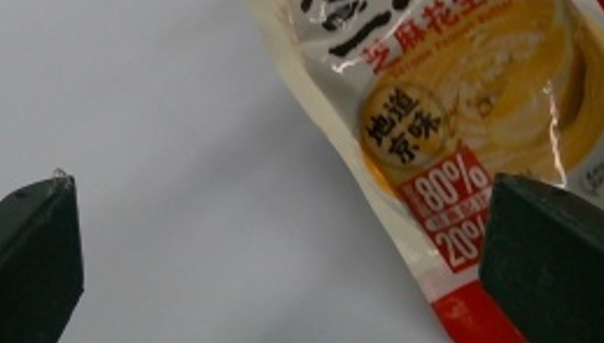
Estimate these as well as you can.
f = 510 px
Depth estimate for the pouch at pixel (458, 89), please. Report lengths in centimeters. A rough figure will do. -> 15 cm
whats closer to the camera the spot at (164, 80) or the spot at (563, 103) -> the spot at (563, 103)
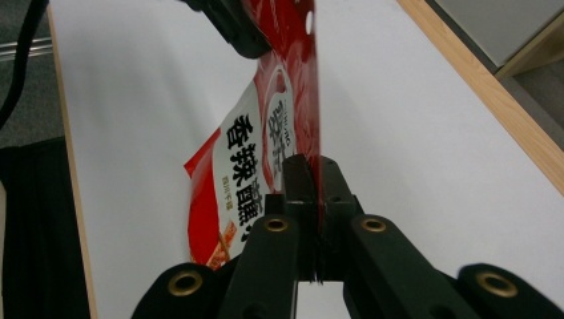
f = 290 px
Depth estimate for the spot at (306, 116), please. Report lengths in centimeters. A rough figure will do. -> 11 cm
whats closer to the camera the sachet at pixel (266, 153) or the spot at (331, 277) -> the spot at (331, 277)
